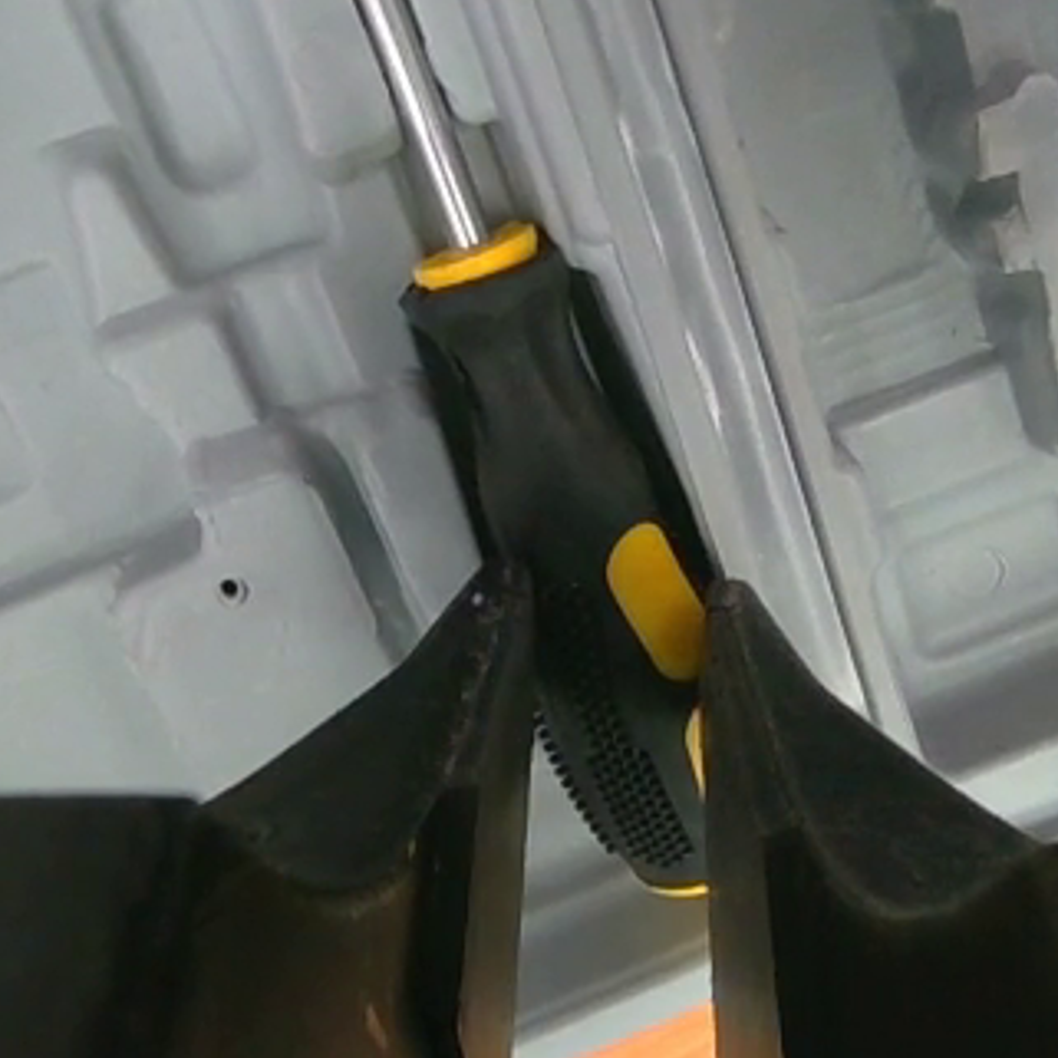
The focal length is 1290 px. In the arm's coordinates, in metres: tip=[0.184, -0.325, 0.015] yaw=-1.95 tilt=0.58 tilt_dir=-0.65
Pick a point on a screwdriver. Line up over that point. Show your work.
Screwdriver: pixel (545, 416)
Where the gripper would land: (613, 603)
Gap right in the image ~ -0.009 m
Gap up in the image ~ 0.025 m
Image right, in the arm's axes = (cos(yaw), sin(yaw)) = (cos(-1.95), sin(-1.95)) = (-0.370, -0.929)
Image up, in the arm's axes = (-sin(yaw), cos(yaw)) = (0.929, -0.370)
Move = gap right * image right + gap up * image up = -0.009 * (-0.370, -0.929) + 0.025 * (0.929, -0.370) = (0.027, -0.001) m
Target = tip + move = (0.184, -0.325) + (0.027, -0.001) = (0.211, -0.326) m
Length of the move = sqrt(0.027**2 + (-0.001)**2) = 0.027 m
Lined up before moving (within 0.02 m)? 0.027 >= 0.02, so no
